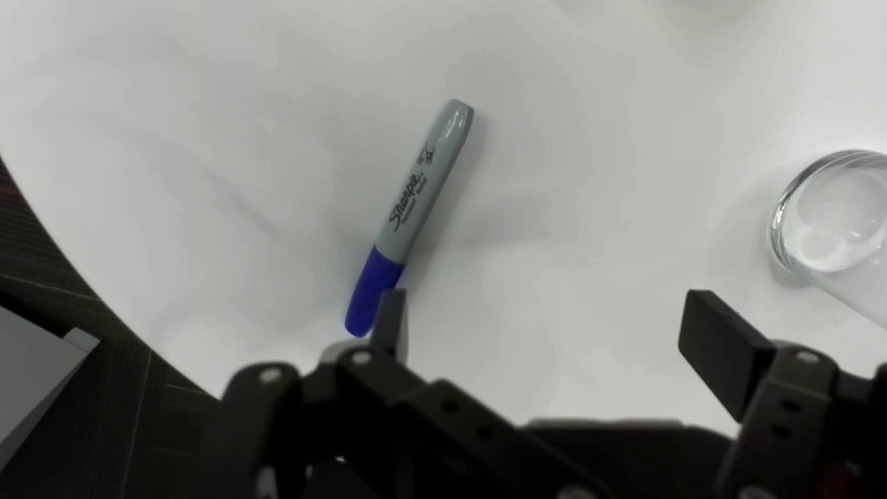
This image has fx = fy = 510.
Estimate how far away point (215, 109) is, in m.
0.250
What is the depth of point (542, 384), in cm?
32.5
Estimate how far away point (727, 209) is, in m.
0.292
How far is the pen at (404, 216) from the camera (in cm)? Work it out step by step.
Actual span: about 1.9 cm
Endpoints: (391, 210), (422, 226)
Apparent span = sqrt((422 - 391)^2 + (226 - 210)^2) = 35 px
Depth = focal length * actual span / apparent span = 510 * 1.9 / 35 = 27.7 cm
